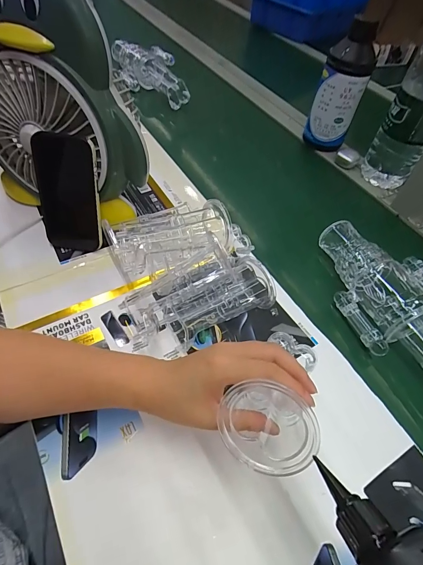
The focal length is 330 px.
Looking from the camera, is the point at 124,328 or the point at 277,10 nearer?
the point at 124,328

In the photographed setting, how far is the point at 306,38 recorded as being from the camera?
1.16m

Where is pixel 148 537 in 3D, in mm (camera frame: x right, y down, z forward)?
(-55, 221, 283)

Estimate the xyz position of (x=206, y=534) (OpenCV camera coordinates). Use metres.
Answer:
(-0.004, 0.223, 0.289)

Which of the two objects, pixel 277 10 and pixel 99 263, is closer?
pixel 99 263

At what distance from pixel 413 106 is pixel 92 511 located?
2.244 feet

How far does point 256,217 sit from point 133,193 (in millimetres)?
679

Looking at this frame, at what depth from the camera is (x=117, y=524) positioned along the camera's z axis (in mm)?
286

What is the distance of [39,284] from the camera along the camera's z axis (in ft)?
1.40

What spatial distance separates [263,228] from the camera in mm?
1160

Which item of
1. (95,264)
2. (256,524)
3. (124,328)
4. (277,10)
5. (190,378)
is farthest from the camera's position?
(277,10)

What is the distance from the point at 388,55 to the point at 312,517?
121.3 cm

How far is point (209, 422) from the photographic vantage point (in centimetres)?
26.6

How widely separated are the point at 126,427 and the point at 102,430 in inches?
0.94

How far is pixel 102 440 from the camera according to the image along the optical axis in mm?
326

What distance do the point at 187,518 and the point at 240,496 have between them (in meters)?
0.05

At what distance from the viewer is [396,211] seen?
59.6 centimetres

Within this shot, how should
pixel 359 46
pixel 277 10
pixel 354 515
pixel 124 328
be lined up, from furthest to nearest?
pixel 277 10 → pixel 359 46 → pixel 124 328 → pixel 354 515

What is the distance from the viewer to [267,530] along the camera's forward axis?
293 millimetres

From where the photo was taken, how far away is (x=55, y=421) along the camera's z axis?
1.092 ft

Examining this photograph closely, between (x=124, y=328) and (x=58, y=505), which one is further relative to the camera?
(x=124, y=328)

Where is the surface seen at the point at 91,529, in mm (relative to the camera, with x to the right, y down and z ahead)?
(-103, 213, 281)

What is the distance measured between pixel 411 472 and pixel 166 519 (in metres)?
0.25
